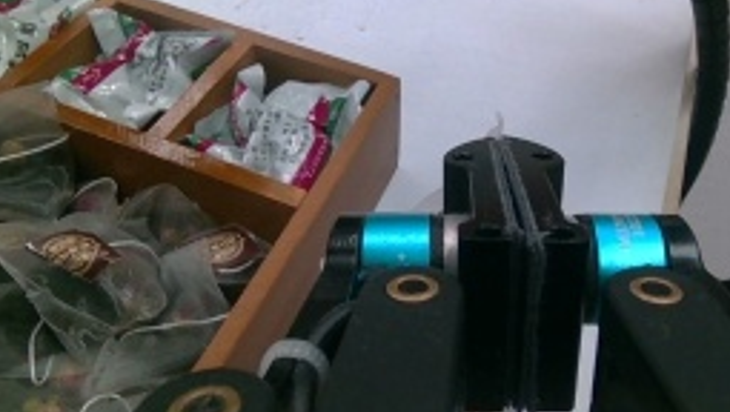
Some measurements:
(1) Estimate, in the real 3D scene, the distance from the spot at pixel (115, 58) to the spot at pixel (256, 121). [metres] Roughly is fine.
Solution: 0.07 metres
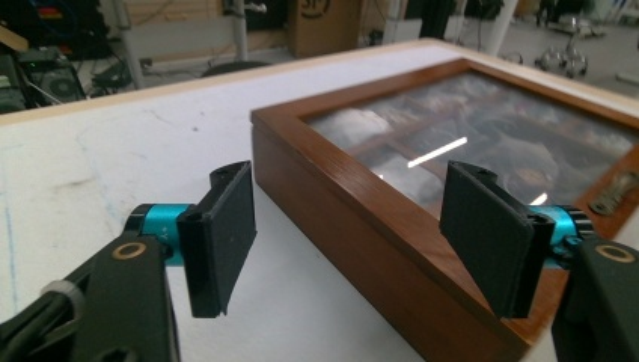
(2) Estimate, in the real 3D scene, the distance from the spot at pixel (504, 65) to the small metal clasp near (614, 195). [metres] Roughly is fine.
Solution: 0.44 metres
